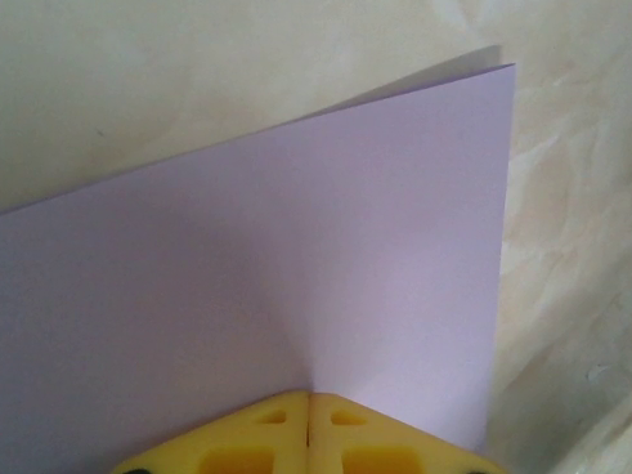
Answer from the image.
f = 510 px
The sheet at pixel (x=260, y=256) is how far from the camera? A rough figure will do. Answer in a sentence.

In this image, the depth of the sheet at pixel (x=260, y=256) is roughly 8 cm.

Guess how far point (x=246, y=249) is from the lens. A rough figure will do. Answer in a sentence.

Measured from the camera, point (x=246, y=249) is 7 cm away.

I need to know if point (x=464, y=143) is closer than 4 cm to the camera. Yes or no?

No.

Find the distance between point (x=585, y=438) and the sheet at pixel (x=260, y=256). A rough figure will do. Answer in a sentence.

The sheet at pixel (x=260, y=256) lies at a distance from point (x=585, y=438) of about 17 cm.

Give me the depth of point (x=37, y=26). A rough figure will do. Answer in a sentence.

The depth of point (x=37, y=26) is 5 cm.

